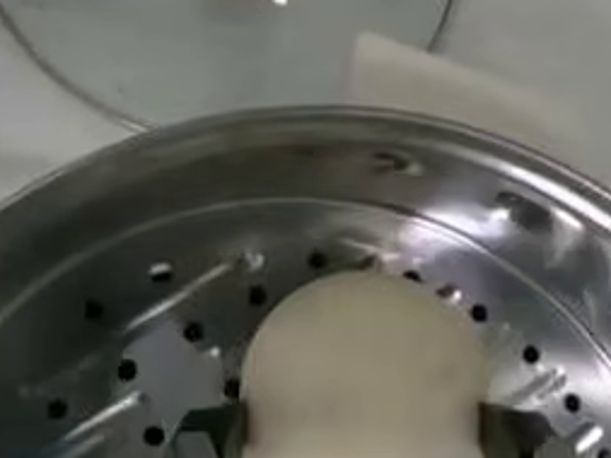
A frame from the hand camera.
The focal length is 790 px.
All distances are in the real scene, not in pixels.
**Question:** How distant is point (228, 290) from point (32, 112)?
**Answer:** around 20.8 cm

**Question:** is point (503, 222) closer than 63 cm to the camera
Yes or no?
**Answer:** yes

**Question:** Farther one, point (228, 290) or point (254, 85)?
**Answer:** point (254, 85)

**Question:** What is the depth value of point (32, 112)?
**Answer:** around 42.1 cm

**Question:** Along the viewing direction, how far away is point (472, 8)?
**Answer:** around 47.7 cm

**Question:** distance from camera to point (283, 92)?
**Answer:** around 43.9 cm

